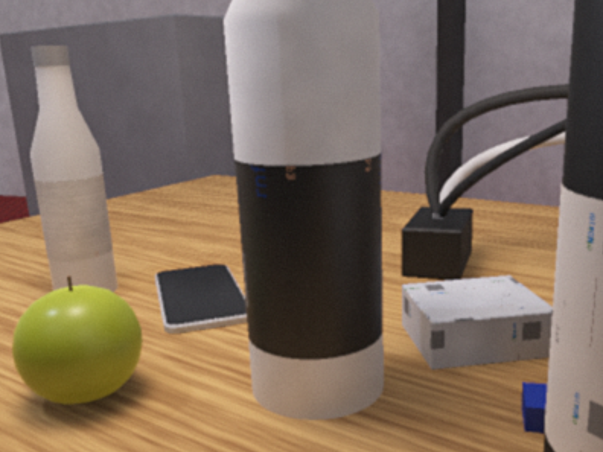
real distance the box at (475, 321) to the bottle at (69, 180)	0.374 meters
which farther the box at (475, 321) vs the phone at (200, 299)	the phone
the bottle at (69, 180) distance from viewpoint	0.572 meters
